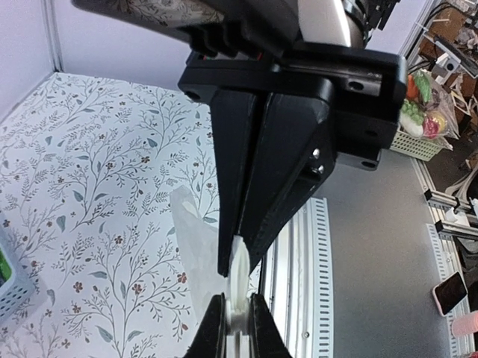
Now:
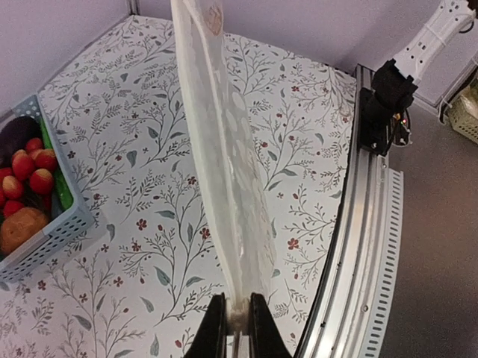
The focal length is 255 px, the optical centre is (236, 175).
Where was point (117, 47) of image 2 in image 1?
[41, 108]
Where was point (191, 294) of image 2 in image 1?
[134, 347]
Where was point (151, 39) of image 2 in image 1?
[73, 97]
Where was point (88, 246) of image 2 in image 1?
[33, 312]
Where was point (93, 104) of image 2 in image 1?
[22, 170]
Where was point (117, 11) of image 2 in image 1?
[42, 69]
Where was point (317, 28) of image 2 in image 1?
hidden
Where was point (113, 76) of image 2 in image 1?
[39, 139]
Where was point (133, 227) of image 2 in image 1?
[71, 291]
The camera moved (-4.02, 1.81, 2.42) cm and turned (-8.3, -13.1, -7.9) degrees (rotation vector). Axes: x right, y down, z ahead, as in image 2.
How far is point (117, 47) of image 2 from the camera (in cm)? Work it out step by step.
Match in image 1: (41, 108)
Lens distortion: too large to triangulate
Estimated depth: about 56.4 cm
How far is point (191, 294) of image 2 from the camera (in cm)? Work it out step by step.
Match in image 1: (134, 347)
Lens distortion: too large to triangulate
Estimated depth: about 31.8 cm
